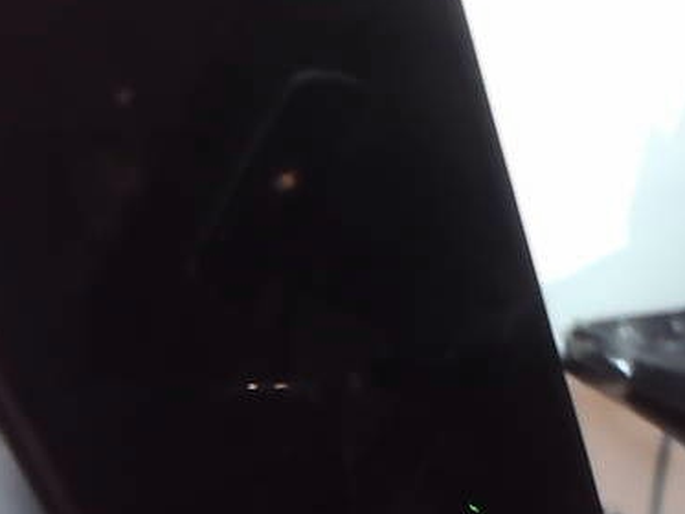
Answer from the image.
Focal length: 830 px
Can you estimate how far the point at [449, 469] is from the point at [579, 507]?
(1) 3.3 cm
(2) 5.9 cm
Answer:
(1)
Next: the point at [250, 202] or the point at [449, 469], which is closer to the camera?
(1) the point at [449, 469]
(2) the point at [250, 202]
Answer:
(2)
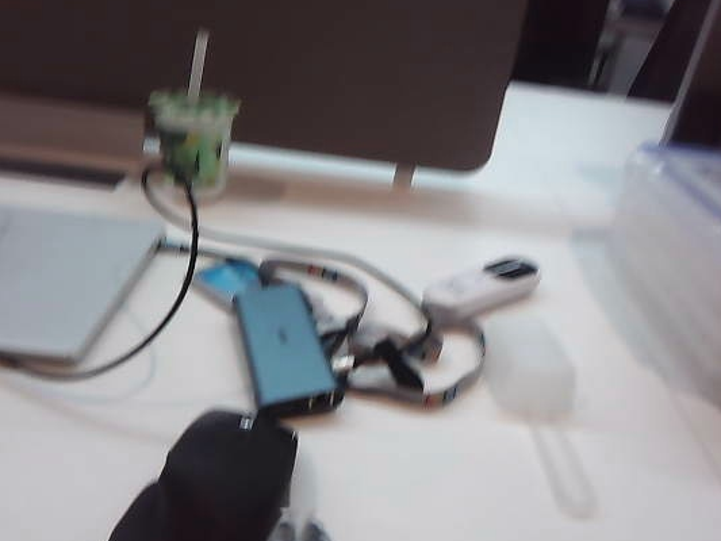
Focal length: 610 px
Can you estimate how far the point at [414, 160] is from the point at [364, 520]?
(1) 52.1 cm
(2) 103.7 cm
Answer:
(1)
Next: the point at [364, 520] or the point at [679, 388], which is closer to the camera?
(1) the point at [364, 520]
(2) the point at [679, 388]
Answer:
(1)
